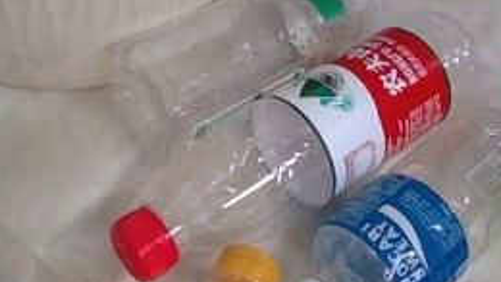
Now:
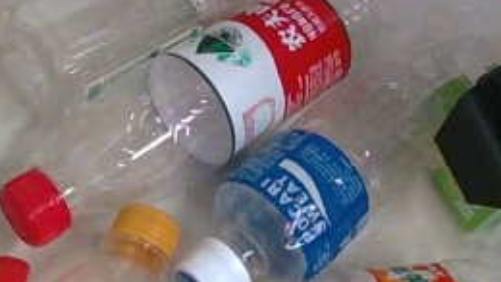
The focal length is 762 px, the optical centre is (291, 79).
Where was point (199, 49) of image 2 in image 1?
[302, 92]
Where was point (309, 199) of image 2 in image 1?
[409, 246]
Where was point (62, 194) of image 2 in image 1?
[170, 232]
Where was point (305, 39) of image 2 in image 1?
[406, 84]
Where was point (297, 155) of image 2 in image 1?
[397, 200]
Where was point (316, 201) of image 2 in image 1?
[416, 248]
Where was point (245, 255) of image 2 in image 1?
out of view
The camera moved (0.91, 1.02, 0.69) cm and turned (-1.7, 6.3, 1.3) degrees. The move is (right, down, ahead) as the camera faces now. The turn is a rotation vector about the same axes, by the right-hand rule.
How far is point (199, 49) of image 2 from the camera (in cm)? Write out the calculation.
Same point in image 1: (302, 92)
Lens distortion: small
Without the rotation = (302, 92) rotated by (1.7, -6.3, -1.3) degrees = (218, 70)
Disparity in y = 70 − 49 = 21 px
Pixels from centre = 70 − 79 = -9 px
Depth = (focal length × move down − pixels from centre × move ahead) ÷ disparity = (762 × 1.02 − (-9) × 0.69) ÷ 21 = (777.24 − (-6.21)) ÷ 21 = 783.45 ÷ 21 = 37.3 cm
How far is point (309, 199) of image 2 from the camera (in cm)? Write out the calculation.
Same point in image 1: (409, 246)
Lens distortion: small
Without the rotation = (409, 246) rotated by (1.7, -6.3, -1.3) degrees = (327, 219)
Disparity in y = 219 − 199 = 20 px
Pixels from centre = 219 − 79 = 140 px
Depth = (focal length × move down − pixels from centre × move ahead) ÷ disparity = (762 × 1.02 − 140 × 0.69) ÷ 20 = (777.24 − 96.6) ÷ 20 = 680.64 ÷ 20 = 34.0 cm
